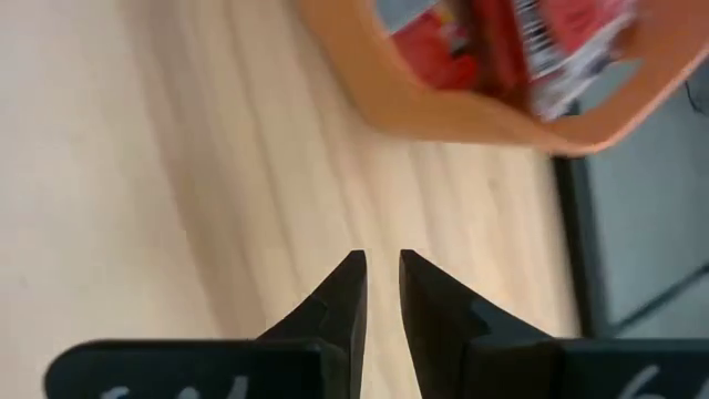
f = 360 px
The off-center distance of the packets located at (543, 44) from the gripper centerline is 8.0 cm to the right.
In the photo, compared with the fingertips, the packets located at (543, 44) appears higher.
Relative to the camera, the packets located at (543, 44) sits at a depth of 16.9 cm.
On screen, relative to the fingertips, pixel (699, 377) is lower.
